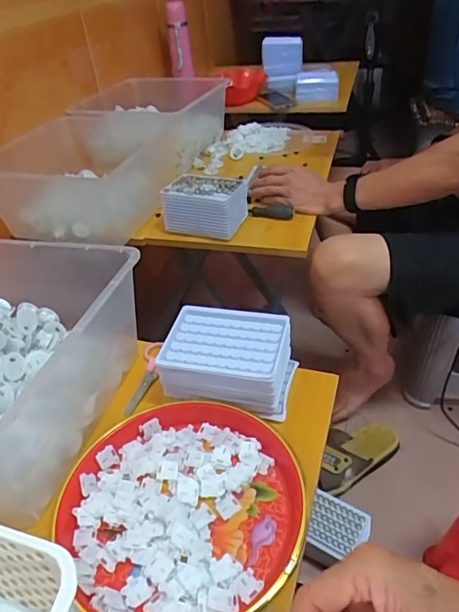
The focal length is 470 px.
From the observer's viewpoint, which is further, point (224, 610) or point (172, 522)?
point (172, 522)

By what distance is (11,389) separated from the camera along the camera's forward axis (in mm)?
523

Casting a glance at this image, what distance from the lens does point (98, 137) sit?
0.997 m

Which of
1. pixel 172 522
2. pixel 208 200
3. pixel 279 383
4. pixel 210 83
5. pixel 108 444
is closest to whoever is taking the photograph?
pixel 172 522

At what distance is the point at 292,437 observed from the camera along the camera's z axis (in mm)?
557

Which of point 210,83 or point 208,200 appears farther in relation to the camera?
point 210,83

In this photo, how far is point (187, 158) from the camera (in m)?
1.022

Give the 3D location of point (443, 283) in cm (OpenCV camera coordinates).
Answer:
(36.3, -3.7, 79.7)

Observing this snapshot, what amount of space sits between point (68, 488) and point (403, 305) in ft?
2.060

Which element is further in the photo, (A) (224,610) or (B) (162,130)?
(B) (162,130)

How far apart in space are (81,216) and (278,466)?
592mm

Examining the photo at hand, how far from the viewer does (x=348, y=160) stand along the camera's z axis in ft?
6.935

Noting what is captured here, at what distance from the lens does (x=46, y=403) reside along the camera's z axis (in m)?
0.501

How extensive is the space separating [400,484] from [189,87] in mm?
968

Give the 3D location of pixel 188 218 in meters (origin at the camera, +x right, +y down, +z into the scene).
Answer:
(-0.071, -0.151, 0.806)

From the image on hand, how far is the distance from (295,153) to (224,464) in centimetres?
79.0

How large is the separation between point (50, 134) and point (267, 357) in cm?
77.3

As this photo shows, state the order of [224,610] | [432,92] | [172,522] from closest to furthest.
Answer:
1. [224,610]
2. [172,522]
3. [432,92]

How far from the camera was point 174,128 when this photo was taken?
97.0 cm

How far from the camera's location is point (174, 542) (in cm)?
40.0

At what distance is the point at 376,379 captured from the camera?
105.4 cm

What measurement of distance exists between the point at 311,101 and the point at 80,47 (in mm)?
596

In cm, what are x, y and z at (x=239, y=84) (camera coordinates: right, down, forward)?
(3.0, -63.0, 133.9)
